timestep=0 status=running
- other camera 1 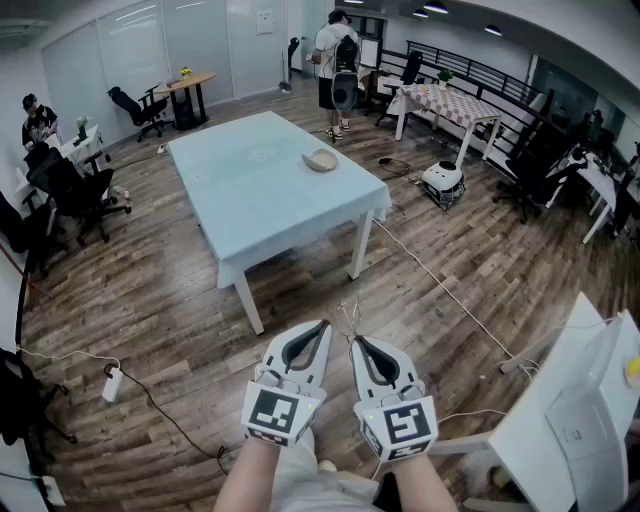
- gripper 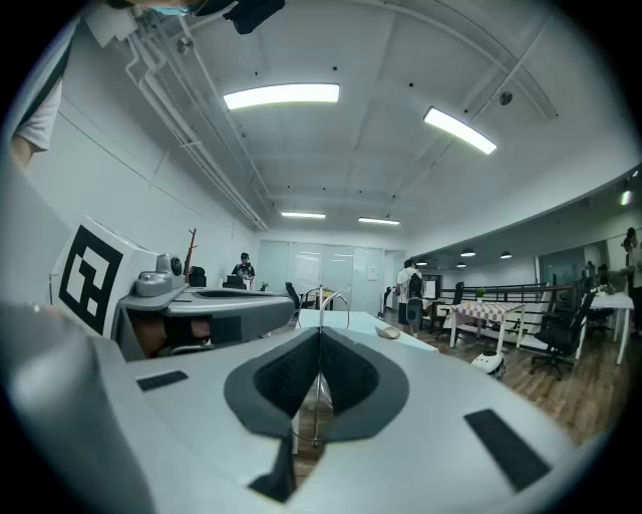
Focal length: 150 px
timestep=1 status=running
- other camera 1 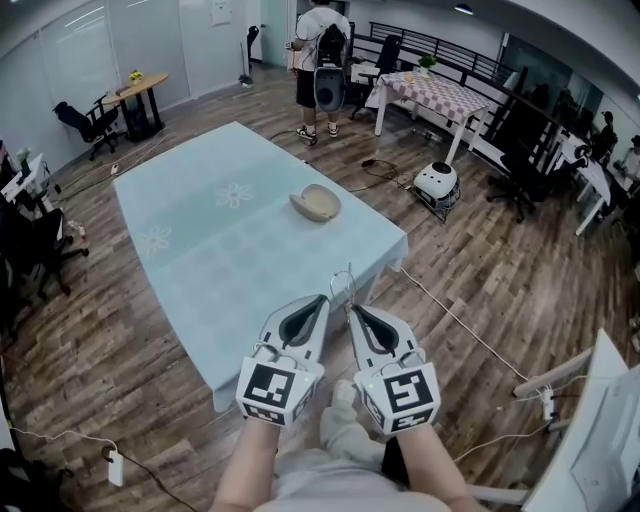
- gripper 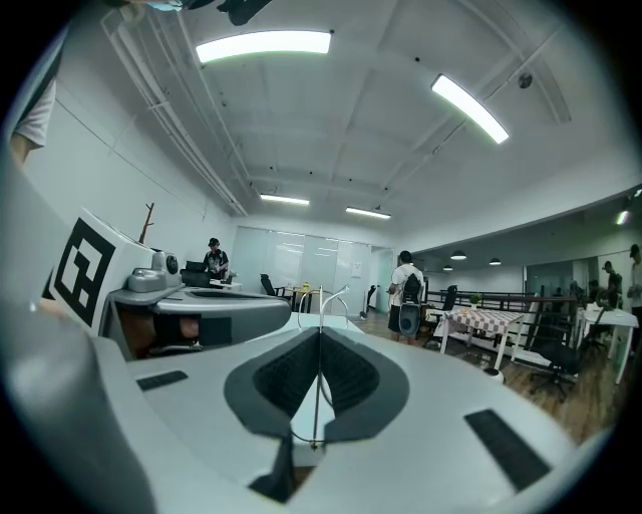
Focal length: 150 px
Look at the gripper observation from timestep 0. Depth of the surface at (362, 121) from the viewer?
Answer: 195 centimetres.
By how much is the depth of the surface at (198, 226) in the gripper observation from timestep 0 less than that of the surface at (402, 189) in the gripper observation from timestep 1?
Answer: 112 centimetres.
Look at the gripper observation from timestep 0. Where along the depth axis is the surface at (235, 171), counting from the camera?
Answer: 301 centimetres.
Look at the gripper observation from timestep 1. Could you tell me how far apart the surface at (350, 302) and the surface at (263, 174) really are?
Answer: 425 centimetres.
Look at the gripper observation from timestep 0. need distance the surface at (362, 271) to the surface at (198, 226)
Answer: 452 centimetres.
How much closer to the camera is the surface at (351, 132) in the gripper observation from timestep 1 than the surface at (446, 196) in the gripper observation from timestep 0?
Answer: 89 centimetres.
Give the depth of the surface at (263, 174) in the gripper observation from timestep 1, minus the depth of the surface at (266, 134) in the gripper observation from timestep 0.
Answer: 115 centimetres.
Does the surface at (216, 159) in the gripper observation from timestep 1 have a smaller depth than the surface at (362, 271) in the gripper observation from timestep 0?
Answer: Yes.
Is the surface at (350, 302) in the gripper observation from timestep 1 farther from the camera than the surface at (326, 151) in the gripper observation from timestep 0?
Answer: Yes.
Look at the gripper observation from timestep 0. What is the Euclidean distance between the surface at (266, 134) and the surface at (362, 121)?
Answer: 172 centimetres.
